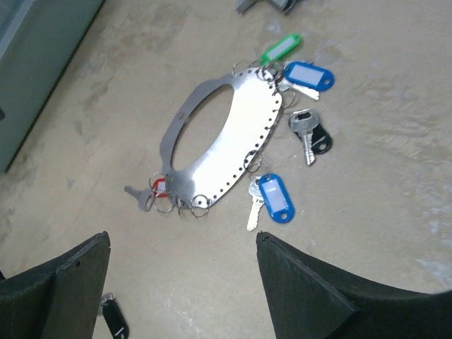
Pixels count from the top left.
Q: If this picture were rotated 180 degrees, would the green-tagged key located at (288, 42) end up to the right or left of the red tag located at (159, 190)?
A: left
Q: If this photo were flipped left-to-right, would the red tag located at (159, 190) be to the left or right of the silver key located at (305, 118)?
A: right
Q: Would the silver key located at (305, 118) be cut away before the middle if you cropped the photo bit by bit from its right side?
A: yes
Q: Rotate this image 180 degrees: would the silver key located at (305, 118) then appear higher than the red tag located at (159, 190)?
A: no
